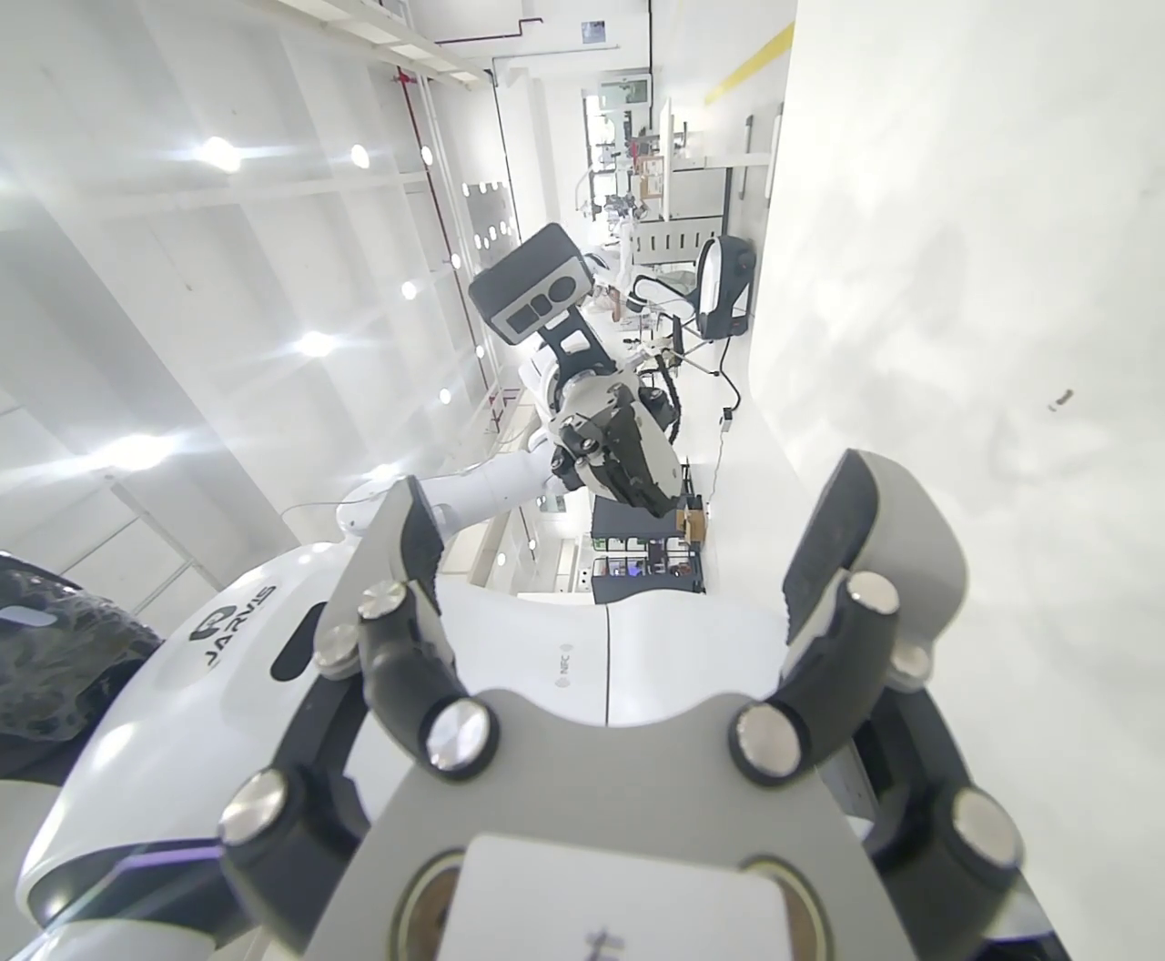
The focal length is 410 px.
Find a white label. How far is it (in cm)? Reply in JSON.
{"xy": [528, 899], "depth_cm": 4.7}
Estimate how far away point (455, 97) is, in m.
5.683
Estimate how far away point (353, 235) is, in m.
4.870
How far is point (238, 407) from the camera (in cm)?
384.8
